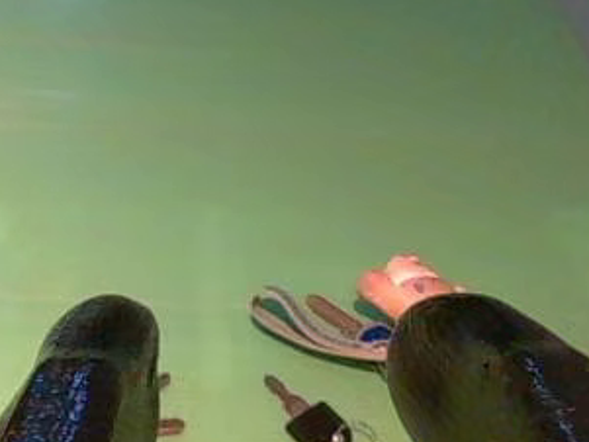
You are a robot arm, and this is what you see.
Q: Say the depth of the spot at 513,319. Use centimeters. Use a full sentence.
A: The spot at 513,319 sits 8.8 centimeters from the camera.
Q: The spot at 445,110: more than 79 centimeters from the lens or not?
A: no
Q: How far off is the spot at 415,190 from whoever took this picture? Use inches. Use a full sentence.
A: The depth of the spot at 415,190 is 15.4 inches.
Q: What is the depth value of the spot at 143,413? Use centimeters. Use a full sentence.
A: From where the picture was taken, the spot at 143,413 is about 8.5 centimeters away.
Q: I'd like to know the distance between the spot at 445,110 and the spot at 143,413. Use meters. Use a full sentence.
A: The straight-line distance between the spot at 445,110 and the spot at 143,413 is 0.382 meters.
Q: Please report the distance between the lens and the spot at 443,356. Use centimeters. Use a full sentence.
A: The z-distance from the camera to the spot at 443,356 is 8.9 centimeters.
